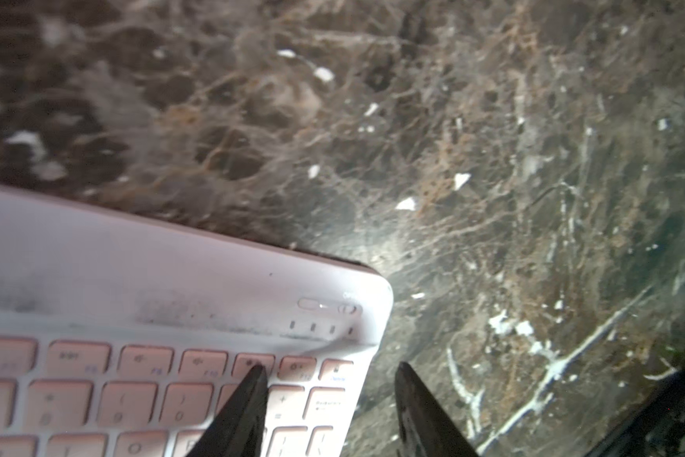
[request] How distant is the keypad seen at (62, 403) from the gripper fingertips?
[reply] About 8.0 cm from the keypad seen at (62, 403).
